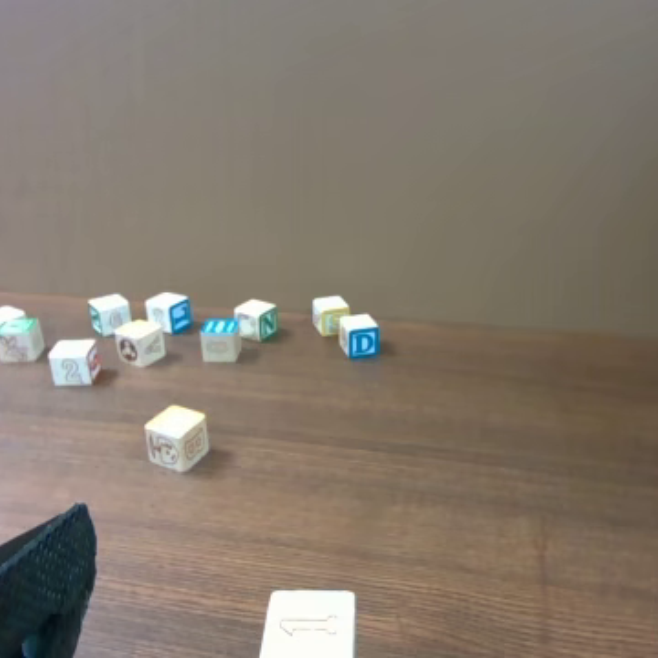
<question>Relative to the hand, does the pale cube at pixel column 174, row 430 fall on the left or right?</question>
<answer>Left, that's it.</answer>
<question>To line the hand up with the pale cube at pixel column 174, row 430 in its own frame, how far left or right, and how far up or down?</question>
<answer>Go 14.0 centimeters left and 15.5 centimeters down.</answer>
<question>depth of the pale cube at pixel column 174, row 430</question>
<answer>39.4 centimeters or so.</answer>
